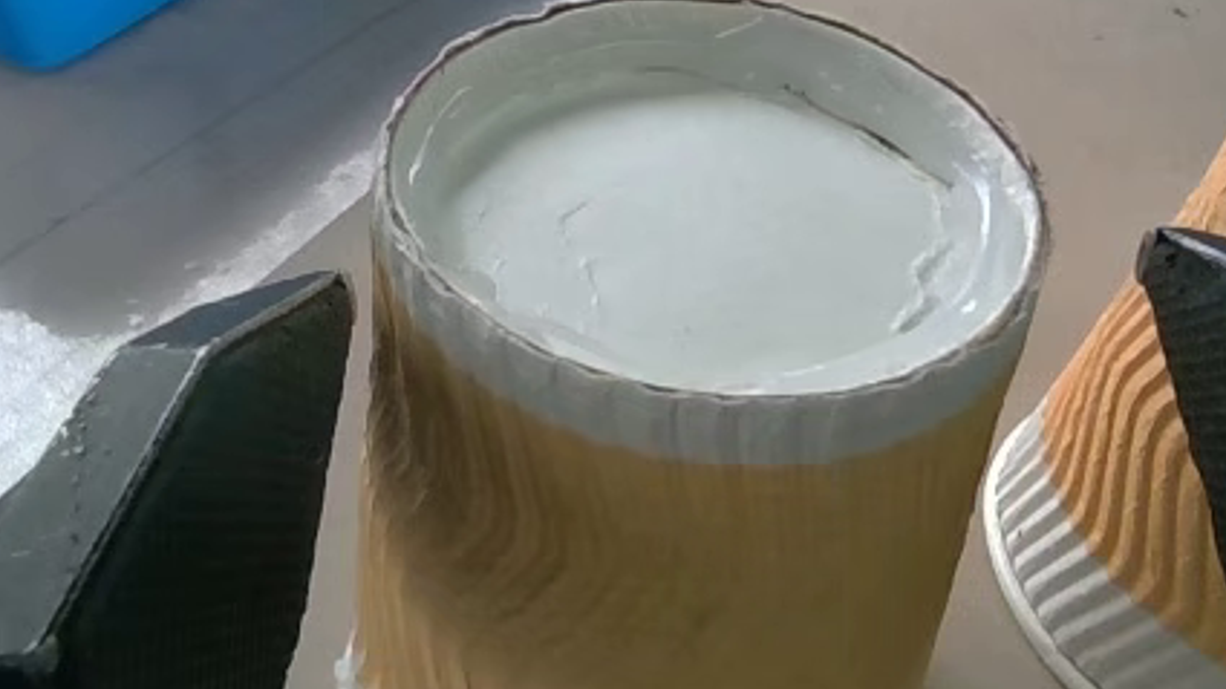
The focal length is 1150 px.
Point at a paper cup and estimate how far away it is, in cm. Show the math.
Location: (713, 260)
Edges: (369, 446), (973, 490)
Apparent size = √((973 − 369)² + (490 − 446)²) = 606 px
Physical size ≈ 5.1 cm
Depth = focal length × physical size / apparent size = 1150 × 5.1 / 606 = 9.7 cm
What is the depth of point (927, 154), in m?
0.103
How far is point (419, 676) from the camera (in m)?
0.104
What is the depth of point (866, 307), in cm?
8.7
